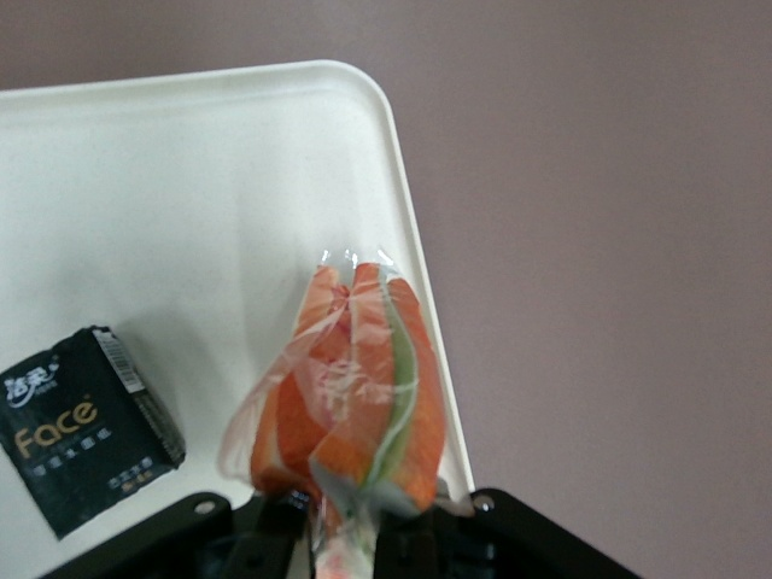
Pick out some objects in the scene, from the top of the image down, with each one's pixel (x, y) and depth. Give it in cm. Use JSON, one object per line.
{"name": "white tray", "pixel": [191, 217], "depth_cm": 23.6}
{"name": "black tissue pack", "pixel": [80, 425], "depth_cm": 19.3}

